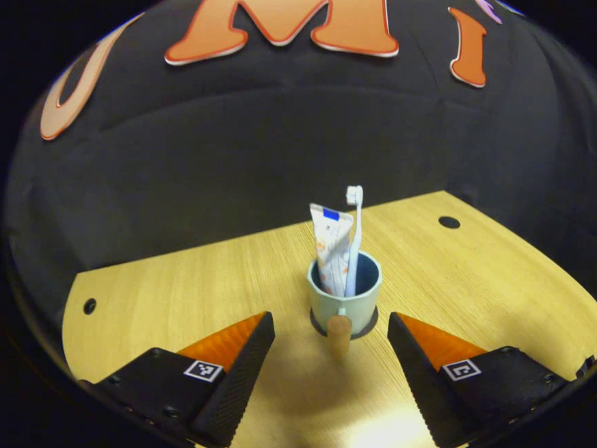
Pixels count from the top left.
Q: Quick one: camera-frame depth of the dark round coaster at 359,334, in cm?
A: about 25.8 centimeters
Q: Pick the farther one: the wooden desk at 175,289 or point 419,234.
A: point 419,234
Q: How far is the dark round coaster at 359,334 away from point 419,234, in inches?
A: about 11.7 inches
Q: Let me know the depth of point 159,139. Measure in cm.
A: about 26.9 centimeters
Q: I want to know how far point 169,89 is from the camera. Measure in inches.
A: about 8.6 inches
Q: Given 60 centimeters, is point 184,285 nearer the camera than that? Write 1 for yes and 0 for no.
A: 1
